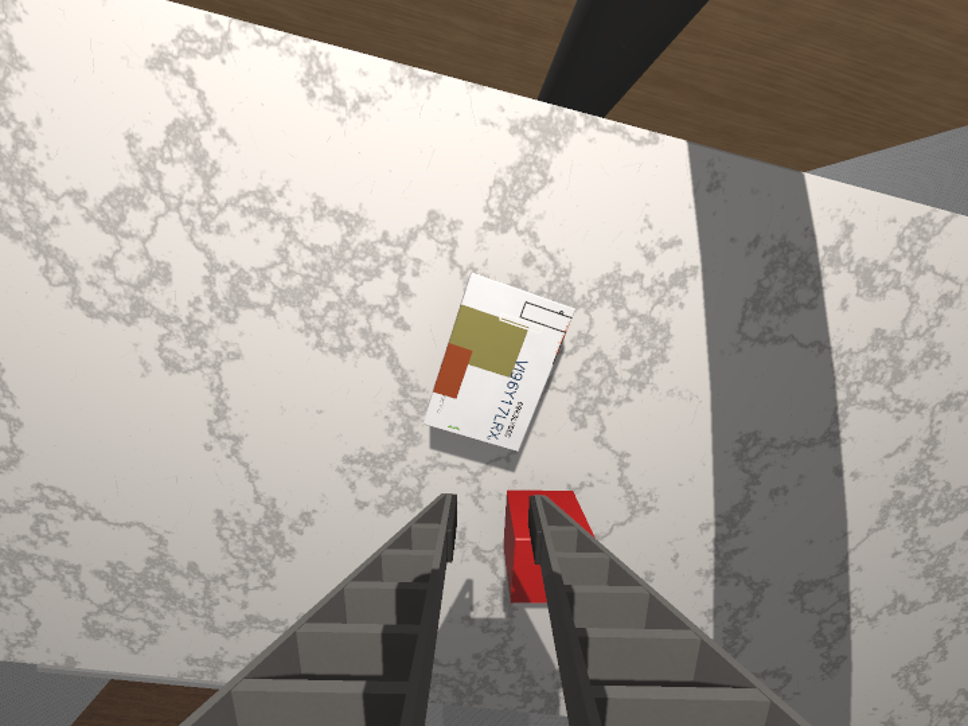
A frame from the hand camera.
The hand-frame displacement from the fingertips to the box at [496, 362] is 1 centimetre to the right, 1 centimetre up and 15 centimetres forward.
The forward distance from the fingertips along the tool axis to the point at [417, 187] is 18 centimetres.
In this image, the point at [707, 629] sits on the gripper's right.
